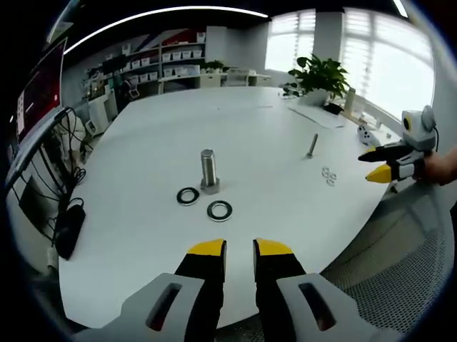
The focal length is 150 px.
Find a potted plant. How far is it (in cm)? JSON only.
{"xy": [321, 80], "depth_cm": 70.7}
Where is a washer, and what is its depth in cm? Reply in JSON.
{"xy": [218, 203], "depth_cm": 22.6}
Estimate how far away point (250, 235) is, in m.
0.19
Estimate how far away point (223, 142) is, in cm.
36.8
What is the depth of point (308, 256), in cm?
16.1
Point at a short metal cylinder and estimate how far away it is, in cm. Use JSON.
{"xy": [208, 164], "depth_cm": 20.7}
